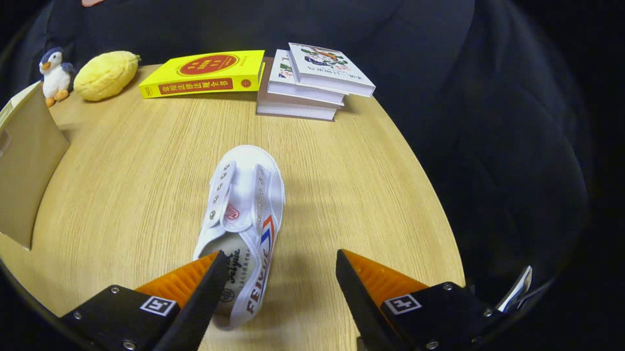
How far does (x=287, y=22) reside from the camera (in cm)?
47.5

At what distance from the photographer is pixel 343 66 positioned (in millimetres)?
420

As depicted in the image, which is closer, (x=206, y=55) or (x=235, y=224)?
(x=235, y=224)

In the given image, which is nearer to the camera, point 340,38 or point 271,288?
point 271,288

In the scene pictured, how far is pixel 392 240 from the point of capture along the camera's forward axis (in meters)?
0.261

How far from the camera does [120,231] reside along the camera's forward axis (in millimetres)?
174

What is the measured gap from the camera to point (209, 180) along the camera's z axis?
0.265m

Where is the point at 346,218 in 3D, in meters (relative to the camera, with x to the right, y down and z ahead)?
(0.046, 0.065, 0.274)

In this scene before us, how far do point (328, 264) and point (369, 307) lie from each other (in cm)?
15.1

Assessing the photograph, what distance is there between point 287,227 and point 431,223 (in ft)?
0.745

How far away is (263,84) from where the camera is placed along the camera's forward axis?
1.255 ft

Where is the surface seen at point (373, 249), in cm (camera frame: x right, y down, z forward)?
(7.9, 10.6, 24.6)

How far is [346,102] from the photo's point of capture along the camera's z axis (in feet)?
1.618

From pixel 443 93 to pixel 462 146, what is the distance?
0.265 m

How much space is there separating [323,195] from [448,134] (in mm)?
846

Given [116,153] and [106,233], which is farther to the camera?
[116,153]

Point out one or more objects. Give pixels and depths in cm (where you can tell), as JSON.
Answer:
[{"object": "yellow book", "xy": [207, 73], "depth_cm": 33.7}, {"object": "penguin toy", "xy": [55, 75]}, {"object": "table", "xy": [132, 187], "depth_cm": 21.8}, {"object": "shoe", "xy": [245, 214], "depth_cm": 16.6}]

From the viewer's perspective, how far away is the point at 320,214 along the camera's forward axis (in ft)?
0.883
